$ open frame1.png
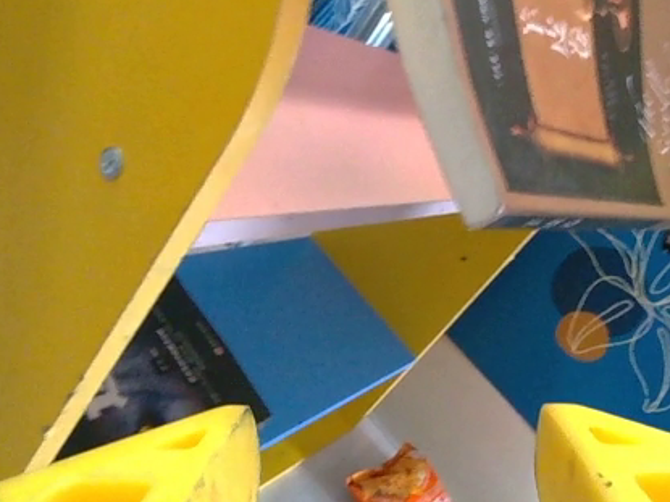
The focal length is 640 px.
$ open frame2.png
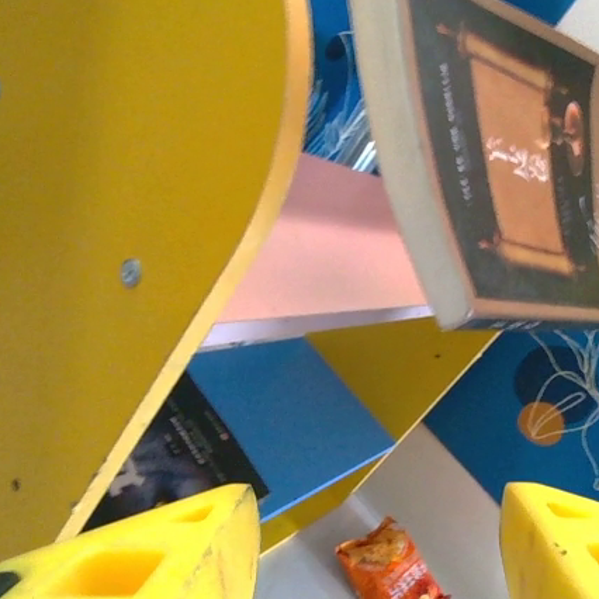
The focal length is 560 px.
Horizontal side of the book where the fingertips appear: left
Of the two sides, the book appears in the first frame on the right.
